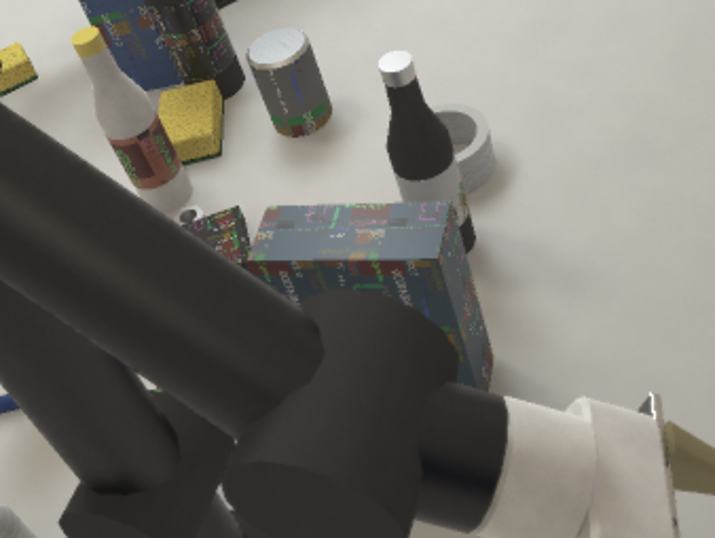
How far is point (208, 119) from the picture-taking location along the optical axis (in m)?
1.251

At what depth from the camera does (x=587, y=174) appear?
1.084m

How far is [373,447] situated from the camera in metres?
0.461

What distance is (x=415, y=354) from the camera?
0.494 meters

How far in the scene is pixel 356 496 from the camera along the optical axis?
454mm

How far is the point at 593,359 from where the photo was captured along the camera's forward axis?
93.1cm

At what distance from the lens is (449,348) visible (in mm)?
514
